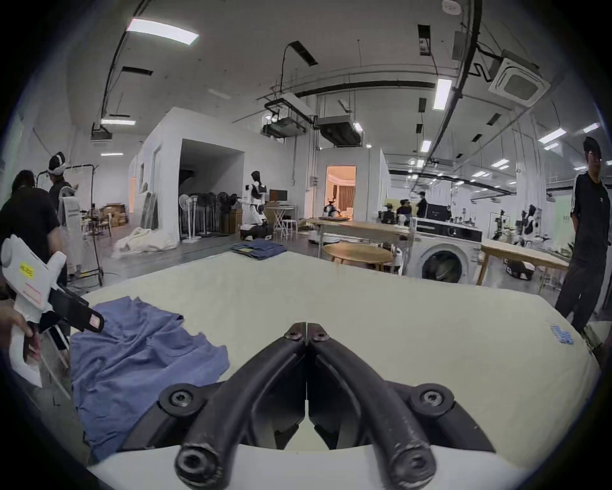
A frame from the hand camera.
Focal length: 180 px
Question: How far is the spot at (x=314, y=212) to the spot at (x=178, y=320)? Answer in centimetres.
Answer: My estimate is 656.2 centimetres.

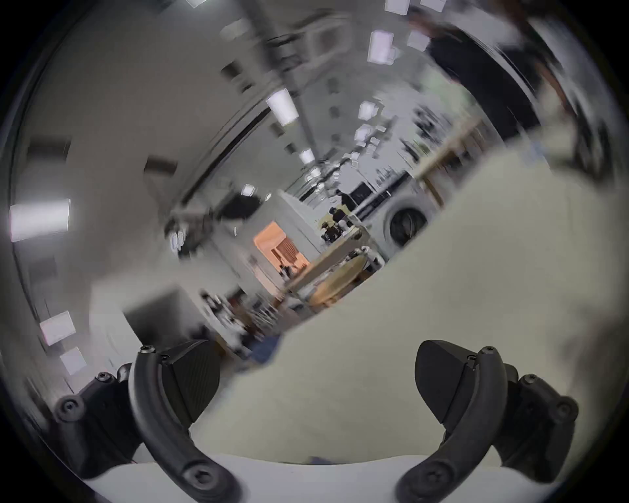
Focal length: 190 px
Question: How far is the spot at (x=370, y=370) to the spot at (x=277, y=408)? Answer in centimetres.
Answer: My estimate is 27.5 centimetres.

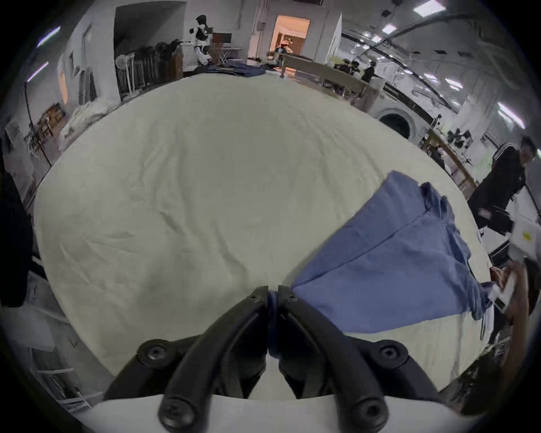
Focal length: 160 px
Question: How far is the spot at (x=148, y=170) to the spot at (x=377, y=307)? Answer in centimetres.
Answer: My estimate is 32.9 centimetres.

